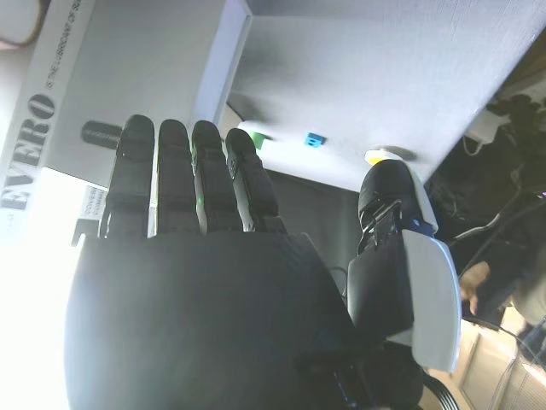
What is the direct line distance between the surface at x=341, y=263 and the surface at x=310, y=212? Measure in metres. Around 0.220 m.
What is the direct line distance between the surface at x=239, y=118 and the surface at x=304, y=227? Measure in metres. Around 0.597 m.
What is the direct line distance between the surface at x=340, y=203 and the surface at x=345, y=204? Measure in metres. Around 0.016 m.
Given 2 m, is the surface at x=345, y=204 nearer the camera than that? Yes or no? Yes.
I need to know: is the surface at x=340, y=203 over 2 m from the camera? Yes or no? No.
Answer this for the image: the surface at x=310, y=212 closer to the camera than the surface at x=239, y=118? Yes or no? No.
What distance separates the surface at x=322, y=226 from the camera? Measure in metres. Around 1.008 m.
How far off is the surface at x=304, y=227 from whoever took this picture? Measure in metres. Around 1.004 m.
